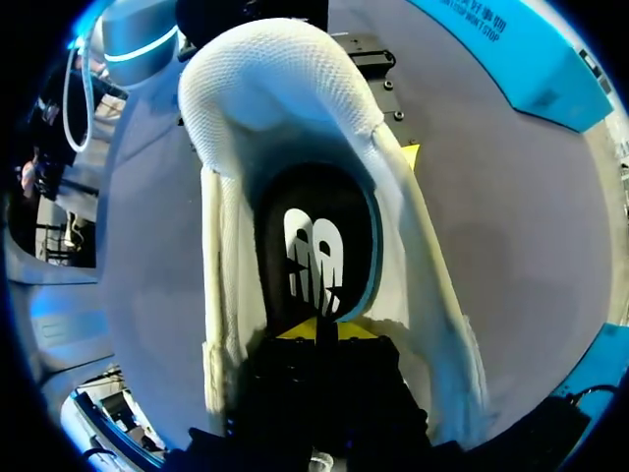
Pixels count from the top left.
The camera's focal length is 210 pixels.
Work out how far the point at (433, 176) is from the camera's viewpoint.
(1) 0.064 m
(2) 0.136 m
(2) 0.136 m
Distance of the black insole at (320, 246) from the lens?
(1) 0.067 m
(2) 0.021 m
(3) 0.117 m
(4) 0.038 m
(3) 0.117 m
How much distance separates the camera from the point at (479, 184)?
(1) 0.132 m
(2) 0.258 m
(1) 0.132 m
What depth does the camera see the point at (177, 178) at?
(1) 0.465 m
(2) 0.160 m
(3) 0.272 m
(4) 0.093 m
(2) 0.160 m
